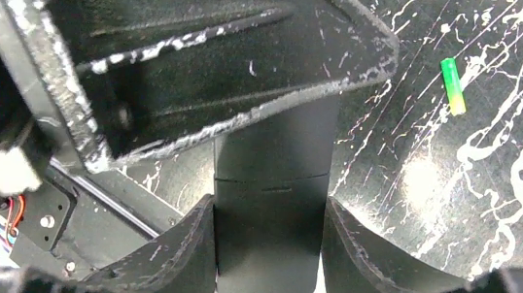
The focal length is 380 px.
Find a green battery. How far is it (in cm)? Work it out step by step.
Pixel: (449, 66)
Endpoints: (447, 58), (459, 113)
Span in pixels = √((459 − 447)² + (113 − 58)²) = 56 px
Real span ≈ 4.4 cm
Distance from the camera = focal length × real span ÷ span in pixels = 380 × 4.4 ÷ 56 = 29.9 cm
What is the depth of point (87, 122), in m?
0.07
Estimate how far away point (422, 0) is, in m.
0.30
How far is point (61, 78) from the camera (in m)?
0.07
